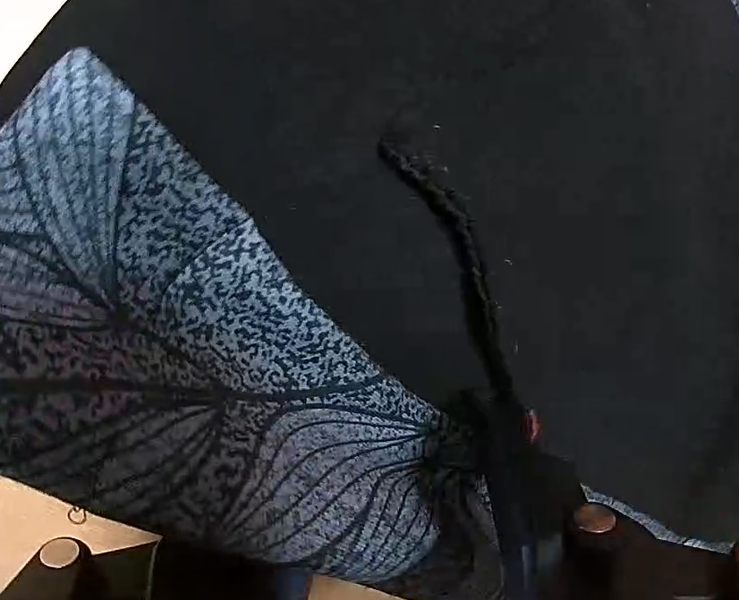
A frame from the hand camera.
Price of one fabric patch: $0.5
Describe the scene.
A close-up view shows a large dark surface, with a blue and black patterned fabric-like piece on the left. Dark gripper parts reach in from the bottom, and a pale tan surface shows at the lower left.
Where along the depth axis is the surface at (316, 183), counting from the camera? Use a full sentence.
In camera coordinates, the surface at (316, 183) has a depth of 117 millimeters.
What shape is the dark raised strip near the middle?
It is long, thin and slightly curved.
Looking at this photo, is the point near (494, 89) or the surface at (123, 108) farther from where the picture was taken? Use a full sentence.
Of the point near (494, 89) and the surface at (123, 108), the one farther from the camera is the point near (494, 89).
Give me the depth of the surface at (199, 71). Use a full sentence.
The camera sees the surface at (199, 71) at a depth of 106 millimeters.
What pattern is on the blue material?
It has dark branching lines and small mottled squiggles, a bit like leaf or wing veins.
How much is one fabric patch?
$0.5
